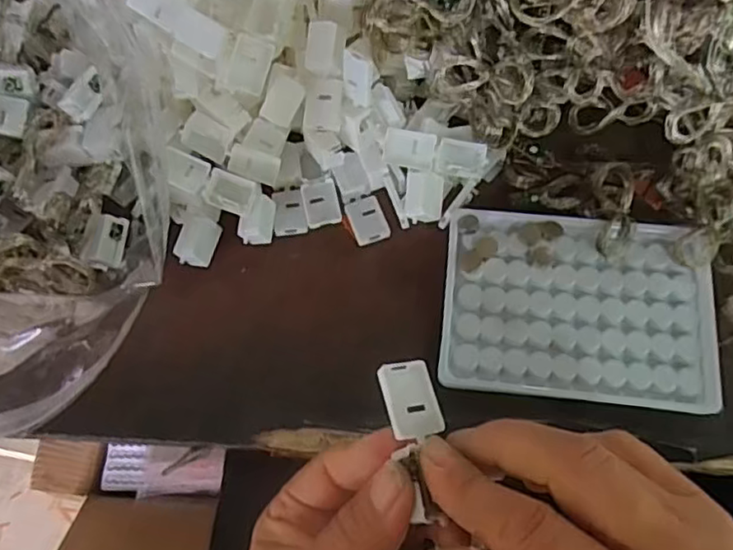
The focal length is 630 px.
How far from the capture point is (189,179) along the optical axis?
339 millimetres

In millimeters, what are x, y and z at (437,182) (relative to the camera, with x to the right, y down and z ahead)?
(38, -50, 339)

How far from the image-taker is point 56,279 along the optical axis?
31.4 cm

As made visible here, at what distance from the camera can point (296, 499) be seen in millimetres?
253

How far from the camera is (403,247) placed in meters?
0.35

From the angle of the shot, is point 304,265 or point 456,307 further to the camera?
point 304,265

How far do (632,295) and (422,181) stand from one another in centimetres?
12.1

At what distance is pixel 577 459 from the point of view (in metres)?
0.19

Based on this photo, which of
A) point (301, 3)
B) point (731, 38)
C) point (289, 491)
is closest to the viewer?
point (289, 491)

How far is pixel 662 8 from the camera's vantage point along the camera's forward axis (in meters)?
0.28

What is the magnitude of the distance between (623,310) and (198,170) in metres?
0.23

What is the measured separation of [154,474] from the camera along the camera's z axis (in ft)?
2.70

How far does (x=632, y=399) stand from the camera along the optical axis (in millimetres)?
300

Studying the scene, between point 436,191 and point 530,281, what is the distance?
0.227 feet

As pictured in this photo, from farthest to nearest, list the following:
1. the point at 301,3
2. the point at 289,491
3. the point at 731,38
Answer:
the point at 301,3
the point at 731,38
the point at 289,491

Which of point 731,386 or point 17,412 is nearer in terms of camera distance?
point 17,412

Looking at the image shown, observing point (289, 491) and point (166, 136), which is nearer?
point (289, 491)

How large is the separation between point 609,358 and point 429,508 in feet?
0.45

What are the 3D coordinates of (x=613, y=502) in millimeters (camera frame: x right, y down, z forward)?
(71, 65, 182)

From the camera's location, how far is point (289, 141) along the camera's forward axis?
36.3 cm

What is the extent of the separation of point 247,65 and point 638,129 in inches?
9.10

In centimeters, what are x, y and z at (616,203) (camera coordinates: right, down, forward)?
(13.0, -3.7, 32.8)

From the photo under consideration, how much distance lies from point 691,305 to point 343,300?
0.18 m
